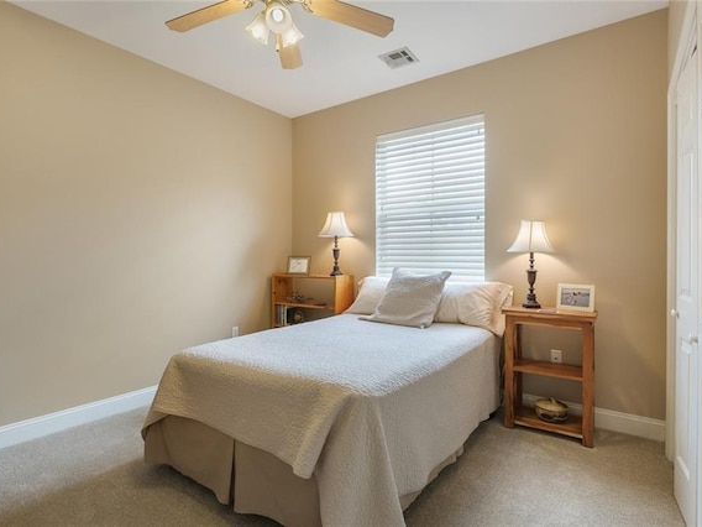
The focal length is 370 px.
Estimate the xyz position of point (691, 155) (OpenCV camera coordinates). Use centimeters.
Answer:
(145, -46, 155)

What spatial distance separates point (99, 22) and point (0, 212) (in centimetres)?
141

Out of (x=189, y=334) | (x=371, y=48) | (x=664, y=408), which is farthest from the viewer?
(x=189, y=334)

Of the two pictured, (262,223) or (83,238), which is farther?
(262,223)

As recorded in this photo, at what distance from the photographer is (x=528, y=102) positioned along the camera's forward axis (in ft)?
9.28

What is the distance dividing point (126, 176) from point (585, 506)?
11.7 feet

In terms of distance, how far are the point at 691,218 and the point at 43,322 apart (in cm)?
366

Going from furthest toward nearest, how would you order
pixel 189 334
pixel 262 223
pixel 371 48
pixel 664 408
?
1. pixel 262 223
2. pixel 189 334
3. pixel 371 48
4. pixel 664 408

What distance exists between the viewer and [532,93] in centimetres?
281

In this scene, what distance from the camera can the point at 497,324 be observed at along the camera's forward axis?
268 cm

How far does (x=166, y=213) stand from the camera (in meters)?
3.18

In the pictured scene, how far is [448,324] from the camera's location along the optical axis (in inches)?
108

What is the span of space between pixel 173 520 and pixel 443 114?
3.32 meters

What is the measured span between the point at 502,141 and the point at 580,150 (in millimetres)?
563

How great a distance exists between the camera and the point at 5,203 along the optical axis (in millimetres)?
2367

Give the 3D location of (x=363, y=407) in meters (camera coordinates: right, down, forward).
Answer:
(0.05, 0.54, 1.38)

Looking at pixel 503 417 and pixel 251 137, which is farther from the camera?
pixel 251 137

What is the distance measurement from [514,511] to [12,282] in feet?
10.3

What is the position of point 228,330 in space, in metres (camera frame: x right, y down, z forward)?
(-1.20, 0.66, 3.68)

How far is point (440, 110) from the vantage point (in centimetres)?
326

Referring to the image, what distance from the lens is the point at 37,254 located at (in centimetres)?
250

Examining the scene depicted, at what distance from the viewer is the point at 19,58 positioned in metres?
2.42

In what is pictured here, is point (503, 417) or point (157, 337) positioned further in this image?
point (157, 337)
